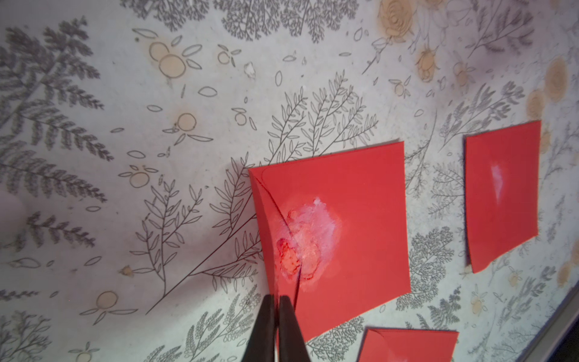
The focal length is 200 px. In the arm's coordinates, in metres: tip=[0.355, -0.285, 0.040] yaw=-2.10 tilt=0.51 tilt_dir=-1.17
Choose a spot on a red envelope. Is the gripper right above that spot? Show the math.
Red envelope: at (330, 202)
Spot straight below the gripper: (272, 282)
Error right in the image ≈ 0.037 m
Error up in the image ≈ 0.039 m
Image right, in the arm's axes = (cos(yaw), sin(yaw)) = (cos(-2.10), sin(-2.10)) = (-0.505, -0.863)
Image up, in the arm's axes = (-sin(yaw), cos(yaw)) = (0.863, -0.505)
Move = error right × image right + error up × image up = 0.037 × (-0.505, -0.863) + 0.039 × (0.863, -0.505) = (0.015, -0.052) m
Target = tip + move = (0.355, -0.285) + (0.015, -0.052) = (0.370, -0.337) m
Distance to move = √(0.015² + (-0.052)²) = 0.054 m
Lined up (within 0.02 m)? 0.054 ≥ 0.02, so no
